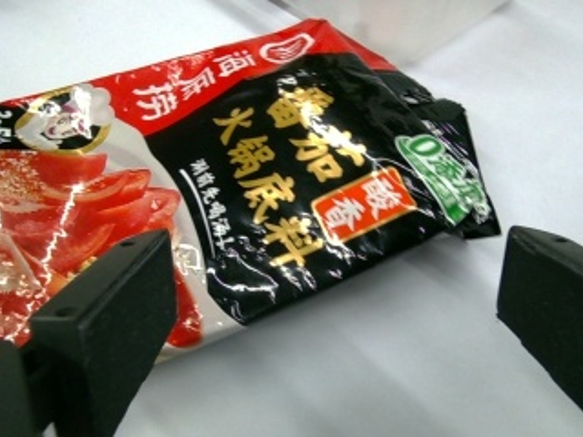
Distance of the spot at pixel (x=279, y=317) from the lens?
=> 15.0 cm.
Camera distance of the spot at pixel (x=572, y=317)?
=> 7.2 cm.
Of the spot at pixel (x=339, y=381) and the spot at pixel (x=39, y=77), which has the smaller depth?
=> The spot at pixel (x=339, y=381).
Estimate depth: the spot at pixel (x=232, y=235).
=> 13.4 cm.
distance camera the spot at pixel (x=197, y=119)
=> 16.5 cm.
